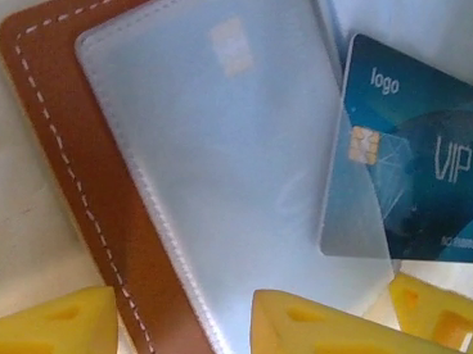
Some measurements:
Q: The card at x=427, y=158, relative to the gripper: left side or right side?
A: right
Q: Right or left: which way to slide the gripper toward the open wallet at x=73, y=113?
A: left
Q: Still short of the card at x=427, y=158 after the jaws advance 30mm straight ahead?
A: yep
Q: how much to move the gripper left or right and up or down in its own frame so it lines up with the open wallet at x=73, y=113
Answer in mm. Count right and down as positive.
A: [-21, -34]
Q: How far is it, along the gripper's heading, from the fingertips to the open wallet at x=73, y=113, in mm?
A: 16
